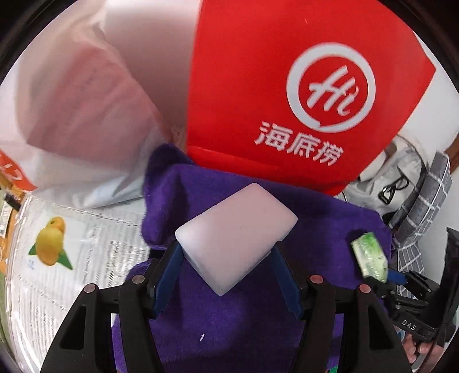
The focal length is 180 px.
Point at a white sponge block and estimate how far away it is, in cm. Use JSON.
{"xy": [227, 240], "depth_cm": 10.3}
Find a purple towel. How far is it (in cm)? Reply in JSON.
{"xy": [244, 330], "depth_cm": 13.9}
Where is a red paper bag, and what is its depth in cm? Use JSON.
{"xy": [300, 89], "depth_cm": 10.8}
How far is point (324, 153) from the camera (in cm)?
16.1
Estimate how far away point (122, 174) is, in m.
0.15
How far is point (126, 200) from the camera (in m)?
0.18
